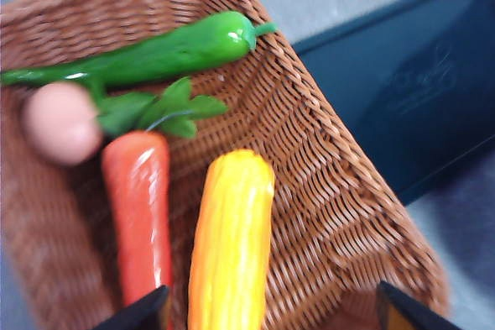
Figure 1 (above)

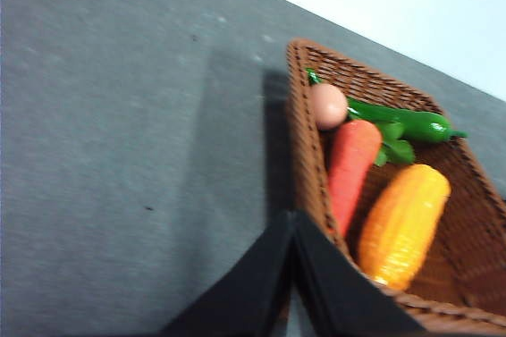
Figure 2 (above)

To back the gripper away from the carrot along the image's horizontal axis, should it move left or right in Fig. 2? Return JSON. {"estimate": "left"}
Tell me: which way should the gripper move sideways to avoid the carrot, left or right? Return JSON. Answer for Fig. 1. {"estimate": "right"}
